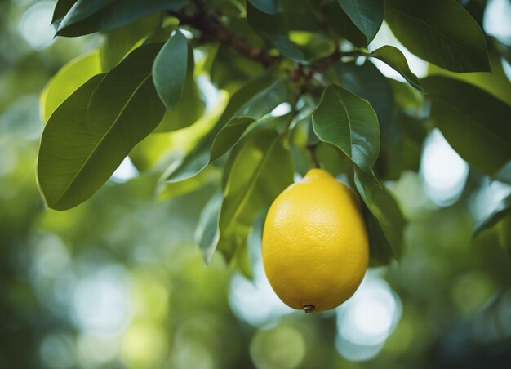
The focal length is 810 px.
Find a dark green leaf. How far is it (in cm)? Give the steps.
Pixel: (98, 130)
Endpoints: (46, 198), (158, 46)
Span in pixels = √((158 - 46)² + (198 - 46)²) = 189 px
Physical span ≈ 11.6 cm
Distance = focal length × physical span / span in pixels = 810 × 11.6 / 189 = 49.7 cm
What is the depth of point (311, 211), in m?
0.465
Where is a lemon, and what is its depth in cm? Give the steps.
Pixel: (314, 244)
Endpoints: (313, 311), (317, 169)
Span in pixels = √((317 - 313)² + (311 - 169)²) = 142 px
Physical span ≈ 8.2 cm
Distance = focal length × physical span / span in pixels = 810 × 8.2 / 142 = 46.8 cm
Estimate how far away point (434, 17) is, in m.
0.499
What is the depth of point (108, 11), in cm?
48.2
